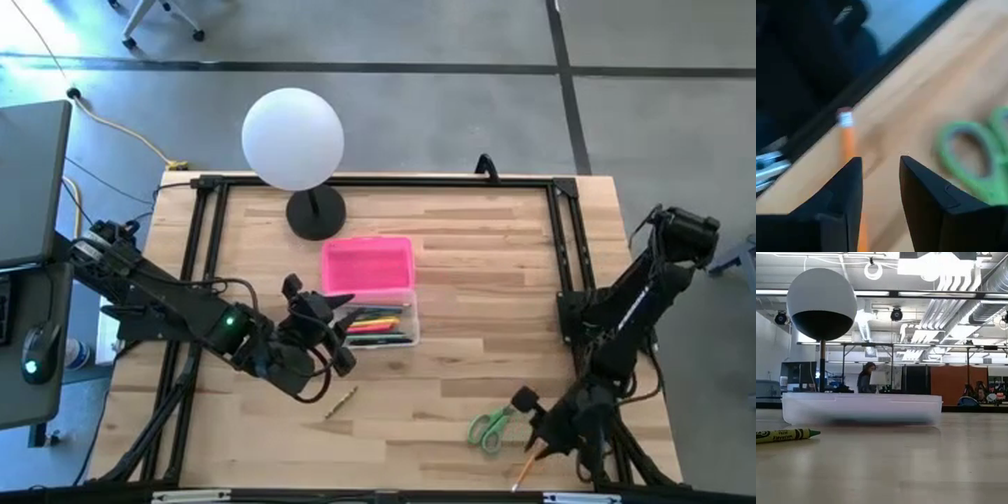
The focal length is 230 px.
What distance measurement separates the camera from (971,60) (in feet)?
0.689

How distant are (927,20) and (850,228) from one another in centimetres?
22.3

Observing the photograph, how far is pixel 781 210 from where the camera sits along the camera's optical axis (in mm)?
157

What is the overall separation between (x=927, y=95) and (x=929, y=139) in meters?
0.040

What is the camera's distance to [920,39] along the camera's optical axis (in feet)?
0.739

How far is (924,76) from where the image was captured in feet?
0.675

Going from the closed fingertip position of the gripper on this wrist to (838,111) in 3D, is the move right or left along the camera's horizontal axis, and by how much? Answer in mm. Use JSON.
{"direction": "left", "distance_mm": 35}

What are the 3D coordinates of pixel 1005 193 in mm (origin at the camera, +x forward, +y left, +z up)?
(149, -76, -42)

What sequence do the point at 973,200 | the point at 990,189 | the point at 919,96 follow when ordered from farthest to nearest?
the point at 919,96 → the point at 990,189 → the point at 973,200

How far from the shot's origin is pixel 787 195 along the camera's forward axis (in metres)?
0.162

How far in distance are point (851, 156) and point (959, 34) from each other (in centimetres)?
15.6

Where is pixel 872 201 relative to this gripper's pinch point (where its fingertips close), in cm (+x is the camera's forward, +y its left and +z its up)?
(4.8, 0.5, -3.3)

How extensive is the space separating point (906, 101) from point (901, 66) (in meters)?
0.038

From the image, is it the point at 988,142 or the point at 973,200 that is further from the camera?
the point at 988,142

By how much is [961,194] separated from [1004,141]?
0.379 feet

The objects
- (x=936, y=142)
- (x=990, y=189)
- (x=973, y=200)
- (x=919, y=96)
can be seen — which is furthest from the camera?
(x=919, y=96)

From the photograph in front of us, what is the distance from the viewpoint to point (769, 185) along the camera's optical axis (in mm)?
166

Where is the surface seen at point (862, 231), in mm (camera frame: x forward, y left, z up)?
(148, 13, -69)

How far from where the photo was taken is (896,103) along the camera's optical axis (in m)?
0.194

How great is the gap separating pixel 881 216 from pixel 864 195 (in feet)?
0.059

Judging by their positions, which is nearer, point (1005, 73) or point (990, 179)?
point (990, 179)

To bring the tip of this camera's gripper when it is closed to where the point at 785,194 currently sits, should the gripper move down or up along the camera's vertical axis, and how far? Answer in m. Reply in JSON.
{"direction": "down", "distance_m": 0.032}

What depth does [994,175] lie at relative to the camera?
0.153 metres

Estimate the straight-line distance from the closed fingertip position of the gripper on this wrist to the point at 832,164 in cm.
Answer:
7.2

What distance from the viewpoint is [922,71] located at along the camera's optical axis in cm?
20.9

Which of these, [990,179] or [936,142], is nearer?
[990,179]

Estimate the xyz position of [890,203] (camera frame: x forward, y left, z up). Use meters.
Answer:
(0.156, -0.006, -0.053)
